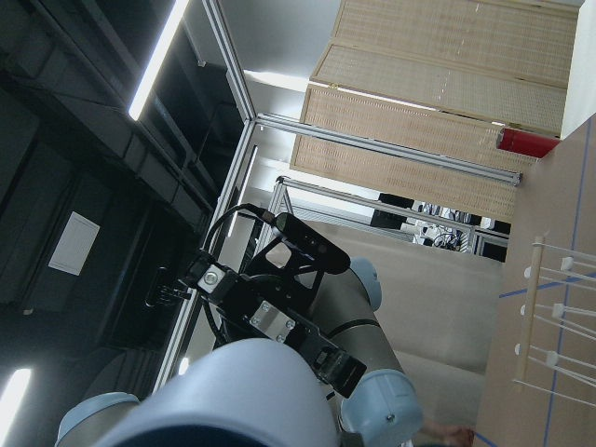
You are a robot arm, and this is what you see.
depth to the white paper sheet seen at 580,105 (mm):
1300
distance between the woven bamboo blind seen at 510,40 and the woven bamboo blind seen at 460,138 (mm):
676
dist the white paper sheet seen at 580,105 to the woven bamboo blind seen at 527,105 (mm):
645
